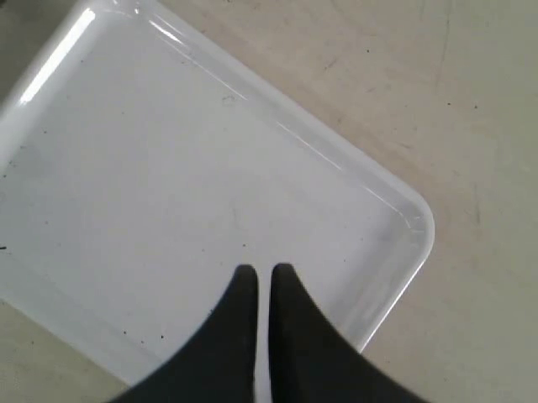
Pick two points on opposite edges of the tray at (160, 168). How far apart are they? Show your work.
True size ≈ 20.0 cm
Edge pixels: (88, 356), (279, 92)
Apparent size = √((279 − 88)² + (356 − 92)²) = 326 px
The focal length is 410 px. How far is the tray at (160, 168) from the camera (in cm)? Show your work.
Depth = focal length × true size ÷ apparent size = 410 × 20.0 ÷ 326 = 25.2 cm
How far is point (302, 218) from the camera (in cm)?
26.0
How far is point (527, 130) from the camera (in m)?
0.266
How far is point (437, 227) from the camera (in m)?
0.264
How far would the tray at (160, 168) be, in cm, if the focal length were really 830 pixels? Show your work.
Depth = focal length × true size ÷ apparent size = 830 × 20.0 ÷ 326 = 50.9 cm
